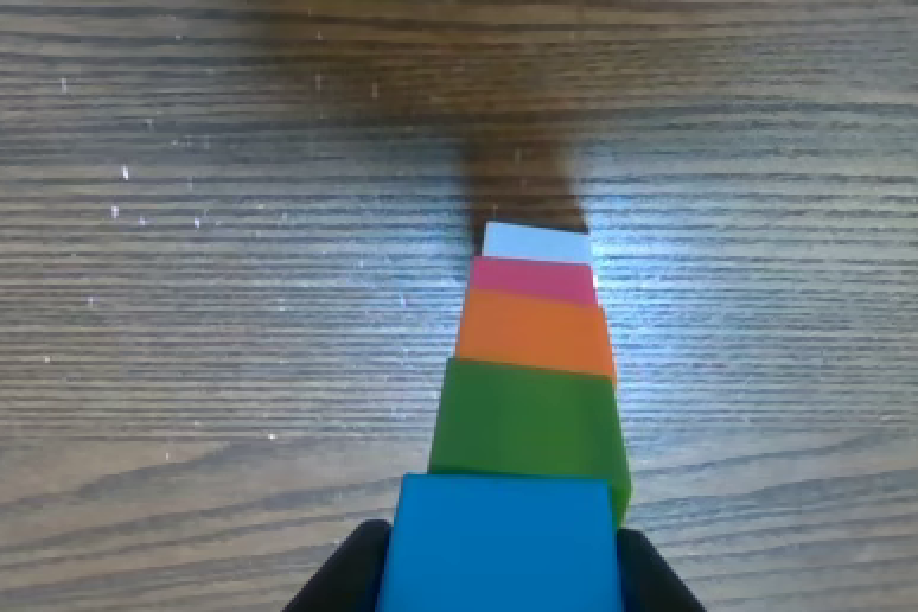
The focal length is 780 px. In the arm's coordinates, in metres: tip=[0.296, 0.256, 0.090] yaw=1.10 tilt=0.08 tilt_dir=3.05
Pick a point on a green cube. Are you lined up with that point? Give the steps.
Green cube: at (530, 418)
Spot straight below the gripper: (497, 565)
Gap right in the picture ≈ 0.003 m
Gap up in the picture ≈ 0.013 m
Picture right, in the arm's axes = (cos(yaw), sin(yaw)) = (cos(1.10), sin(1.10)) = (0.454, 0.891)
Picture up, in the arm's axes = (-sin(yaw), cos(yaw)) = (-0.891, 0.454)
Move = gap right × picture right + gap up × picture up = 0.003 × (0.454, 0.891) + 0.013 × (-0.891, 0.454) = (-0.010, 0.009) m
Target = tip + move = (0.296, 0.256) + (-0.010, 0.009) = (0.286, 0.265) m
Distance to move = √((-0.010)² + 0.009²) = 0.013 m
Lined up (within 0.02 m)? 0.013 < 0.02, so yes
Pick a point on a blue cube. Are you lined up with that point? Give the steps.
Blue cube: at (499, 601)
Spot straight below the gripper: (497, 565)
Gap right in the picture ≈ 0.001 m
Gap up in the picture ≈ 0.012 m (measured parallel to the ground, though from here the point appears below the landing spot)
Picture right, in the arm's axes = (cos(yaw), sin(yaw)) = (cos(1.10), sin(1.10)) = (0.454, 0.891)
Picture up, in the arm's axes = (-sin(yaw), cos(yaw)) = (-0.891, 0.454)
Move = gap right × picture right + gap up × picture up = 0.001 × (0.454, 0.891) + 0.012 × (-0.891, 0.454) = (-0.010, 0.006) m
Target = tip + move = (0.296, 0.256) + (-0.010, 0.006) = (0.286, 0.262) m
Distance to move = √((-0.010)² + 0.006²) = 0.012 m
Lined up (within 0.02 m)? 0.012 < 0.02, so yes
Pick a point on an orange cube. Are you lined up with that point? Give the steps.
Orange cube: at (534, 330)
Spot straight below the gripper: (497, 565)
Gap right in the picture ≈ 0.004 m
Gap up in the picture ≈ 0.016 m
Picture right, in the arm's axes = (cos(yaw), sin(yaw)) = (cos(1.10), sin(1.10)) = (0.454, 0.891)
Picture up, in the arm's axes = (-sin(yaw), cos(yaw)) = (-0.891, 0.454)
Move = gap right × picture right + gap up × picture up = 0.004 × (0.454, 0.891) + 0.016 × (-0.891, 0.454) = (-0.012, 0.011) m
Target = tip + move = (0.296, 0.256) + (-0.012, 0.011) = (0.284, 0.267) m
Distance to move = √((-0.012)² + 0.011²) = 0.016 m
Lined up (within 0.02 m)? 0.016 < 0.02, so yes
